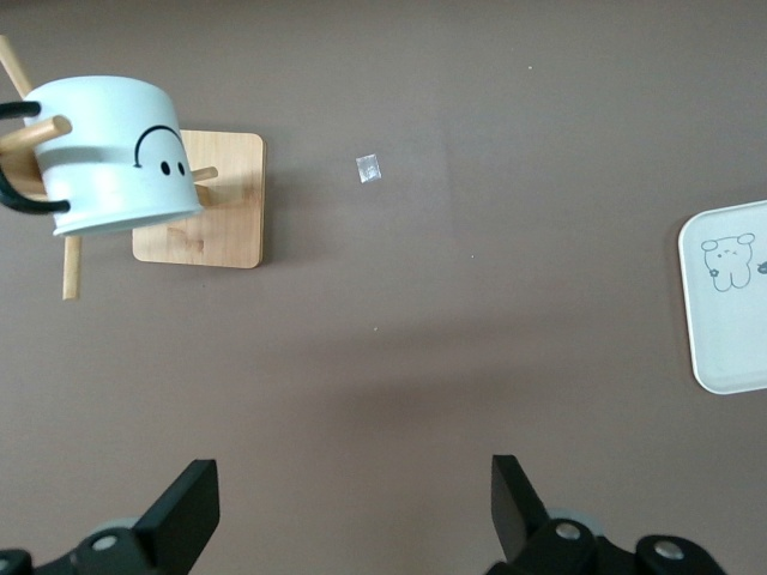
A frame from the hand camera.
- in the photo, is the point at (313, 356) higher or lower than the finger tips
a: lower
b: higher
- b
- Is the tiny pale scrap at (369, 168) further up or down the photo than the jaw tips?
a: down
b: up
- b
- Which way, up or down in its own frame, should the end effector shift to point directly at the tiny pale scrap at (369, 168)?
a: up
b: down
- a
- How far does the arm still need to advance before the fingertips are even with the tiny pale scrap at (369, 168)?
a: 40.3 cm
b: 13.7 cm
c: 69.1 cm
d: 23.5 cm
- a
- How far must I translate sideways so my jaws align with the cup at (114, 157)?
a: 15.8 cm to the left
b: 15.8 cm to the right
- a
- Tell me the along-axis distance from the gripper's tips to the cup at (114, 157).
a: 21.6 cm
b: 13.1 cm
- b
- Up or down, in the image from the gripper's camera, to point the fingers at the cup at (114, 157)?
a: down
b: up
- b
